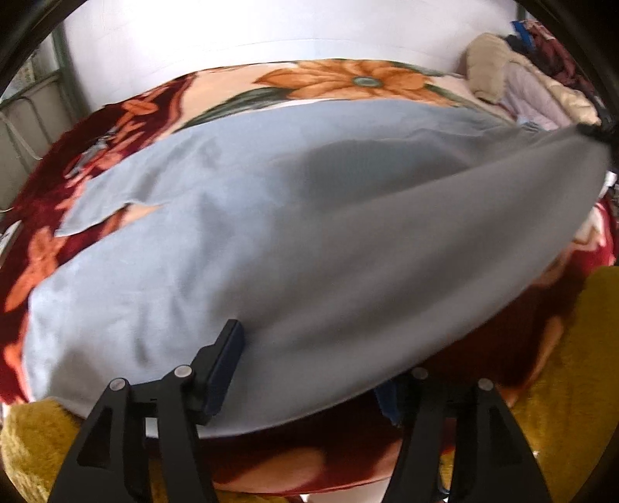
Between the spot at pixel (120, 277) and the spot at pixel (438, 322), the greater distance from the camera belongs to the spot at pixel (120, 277).
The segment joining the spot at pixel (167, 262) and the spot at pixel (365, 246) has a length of 12.9 cm.
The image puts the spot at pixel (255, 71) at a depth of 44.9 cm.
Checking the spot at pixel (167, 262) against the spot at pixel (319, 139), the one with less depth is the spot at pixel (167, 262).
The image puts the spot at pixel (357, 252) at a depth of 13.6 cm.
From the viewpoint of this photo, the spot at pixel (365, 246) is 13.7 cm away.
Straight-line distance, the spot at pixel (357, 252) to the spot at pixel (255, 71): 59.6 cm.
